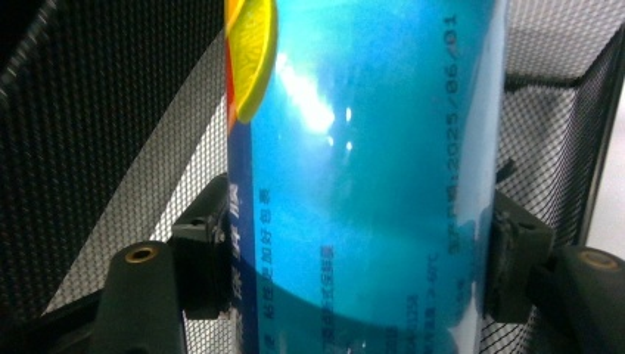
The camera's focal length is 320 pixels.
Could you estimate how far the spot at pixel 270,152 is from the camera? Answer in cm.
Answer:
6.0
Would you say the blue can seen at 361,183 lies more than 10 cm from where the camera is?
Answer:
No
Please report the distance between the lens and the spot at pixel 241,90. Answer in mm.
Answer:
62
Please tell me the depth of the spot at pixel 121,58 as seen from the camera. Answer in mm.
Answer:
141
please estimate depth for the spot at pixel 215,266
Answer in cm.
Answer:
7.4
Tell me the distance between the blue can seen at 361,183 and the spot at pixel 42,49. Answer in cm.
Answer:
12.0
